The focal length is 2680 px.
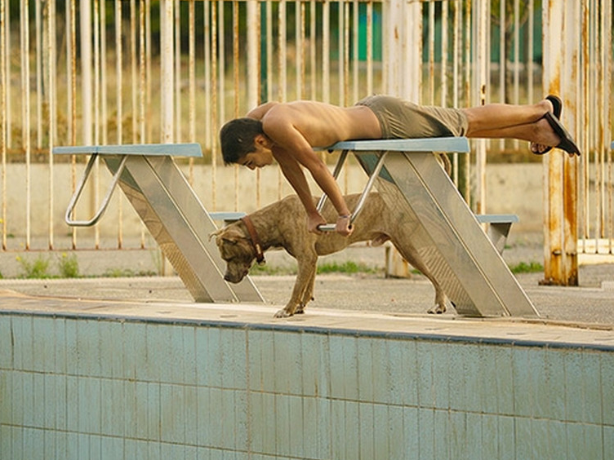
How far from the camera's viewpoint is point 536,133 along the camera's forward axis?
12565 mm

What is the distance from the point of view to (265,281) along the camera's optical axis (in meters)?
20.2

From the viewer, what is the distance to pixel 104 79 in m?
23.4

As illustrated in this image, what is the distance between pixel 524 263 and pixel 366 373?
13298 millimetres

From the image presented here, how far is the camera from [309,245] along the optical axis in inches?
482

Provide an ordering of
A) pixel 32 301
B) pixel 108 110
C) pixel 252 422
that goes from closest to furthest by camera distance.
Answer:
pixel 252 422 < pixel 32 301 < pixel 108 110

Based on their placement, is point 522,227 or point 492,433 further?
point 522,227

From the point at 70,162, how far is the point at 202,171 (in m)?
1.49

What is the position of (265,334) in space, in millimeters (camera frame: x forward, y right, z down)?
(10464, -161, 410)

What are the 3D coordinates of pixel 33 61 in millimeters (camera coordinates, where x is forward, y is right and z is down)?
(36130, -3704, -2280)

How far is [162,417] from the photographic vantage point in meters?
11.1

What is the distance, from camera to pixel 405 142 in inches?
440

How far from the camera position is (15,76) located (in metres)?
35.4

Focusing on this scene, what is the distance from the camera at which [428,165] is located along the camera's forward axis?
11.6 m

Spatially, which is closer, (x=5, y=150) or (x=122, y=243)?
(x=5, y=150)

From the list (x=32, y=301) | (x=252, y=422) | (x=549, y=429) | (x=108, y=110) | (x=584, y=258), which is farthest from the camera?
(x=108, y=110)

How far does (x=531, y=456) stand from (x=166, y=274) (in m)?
12.5

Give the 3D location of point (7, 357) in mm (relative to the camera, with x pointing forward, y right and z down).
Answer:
(12241, -1371, 586)

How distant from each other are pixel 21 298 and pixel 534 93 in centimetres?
2563

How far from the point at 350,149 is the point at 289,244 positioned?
103 centimetres

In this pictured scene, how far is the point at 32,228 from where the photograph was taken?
29.7m

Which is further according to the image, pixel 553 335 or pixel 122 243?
pixel 122 243

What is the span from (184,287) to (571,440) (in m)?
10.6
